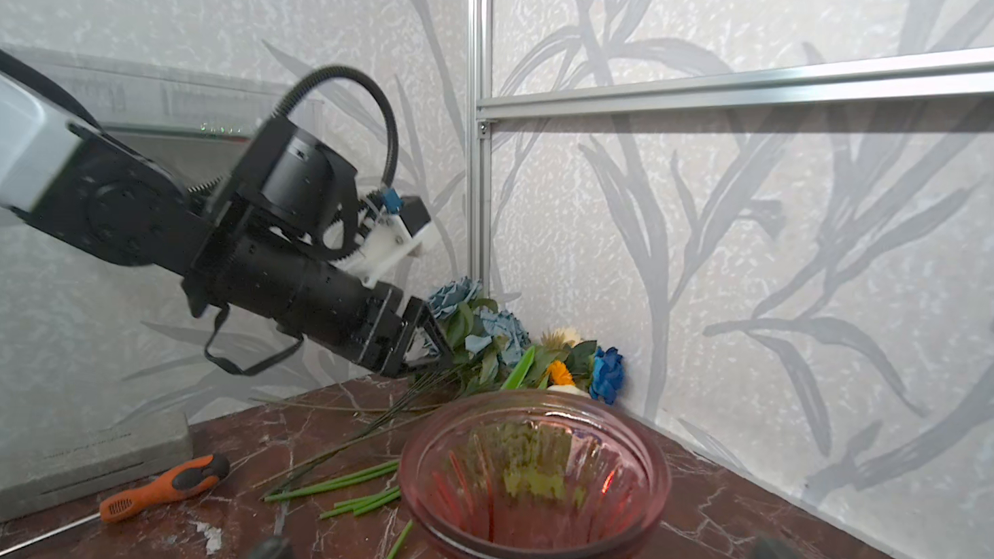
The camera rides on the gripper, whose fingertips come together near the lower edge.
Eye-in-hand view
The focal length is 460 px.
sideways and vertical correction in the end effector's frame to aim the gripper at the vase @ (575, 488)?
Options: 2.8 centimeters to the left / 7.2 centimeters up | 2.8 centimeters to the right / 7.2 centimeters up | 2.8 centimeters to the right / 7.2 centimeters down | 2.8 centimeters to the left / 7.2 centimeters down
2.8 centimeters to the right / 7.2 centimeters down
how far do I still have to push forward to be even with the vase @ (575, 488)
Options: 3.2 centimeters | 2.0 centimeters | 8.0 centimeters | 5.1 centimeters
8.0 centimeters
